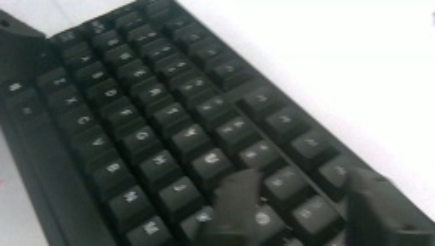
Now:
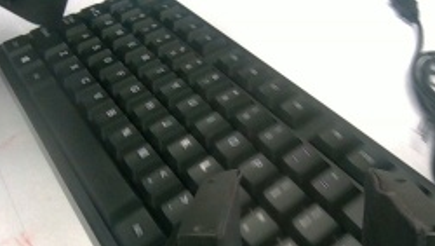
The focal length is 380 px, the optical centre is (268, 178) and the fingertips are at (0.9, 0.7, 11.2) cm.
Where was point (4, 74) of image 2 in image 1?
out of view
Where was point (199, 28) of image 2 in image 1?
[219, 55]
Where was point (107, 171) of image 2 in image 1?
[103, 245]
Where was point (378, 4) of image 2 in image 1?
[423, 23]
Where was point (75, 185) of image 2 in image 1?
out of view
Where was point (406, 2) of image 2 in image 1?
out of view
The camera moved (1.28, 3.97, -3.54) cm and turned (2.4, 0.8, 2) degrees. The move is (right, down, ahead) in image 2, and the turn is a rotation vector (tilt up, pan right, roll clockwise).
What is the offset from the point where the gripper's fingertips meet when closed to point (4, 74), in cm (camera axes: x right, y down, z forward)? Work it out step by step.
Same point in image 1: out of view, so can't triangulate
Estimated depth ≈ 24.0 cm
Right of the camera ≈ -16.9 cm
Down from the camera ≈ -6.7 cm
Offset = (right, down, depth) - fingertips = (-16.9, -6.7, 24.0) - (0.9, 0.7, 11.2) = (-17.8, -7.4, 12.8) cm
Between the fingers? no
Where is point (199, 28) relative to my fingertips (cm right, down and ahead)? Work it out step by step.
Same point in image 1: (219, 55)
Lens distortion: small
Without the rotation = (219, 55) rotated by (-2.4, -0.8, -2) degrees = (210, 74)
Shift in y = 74 - 28 = 46 px
Pixels from centre = 74 - 178 = -104 px
Depth = (focal length · move down - pixels from centre · move ahead) / shift = (380 · 3.97 - (-104) · (-3.54)) / 46 = (1508.6 - 368.16) / 46 = 1140.44 / 46 = 24.8 cm
Right of the camera = (x - centre x) · depth / focal length = (199 - 268) · 24.8 / 380 = -4.5 cm
Down from the camera = (y - centre y) · depth / focal length = (28 - 178) · 24.8 / 380 = -9.8 cm
Offset = (right, down, depth) - fingertips = (-4.5, -9.8, 24.8) - (0.9, 0.7, 11.2) = (-5.4, -10.5, 13.6) cm
Between the fingers? no
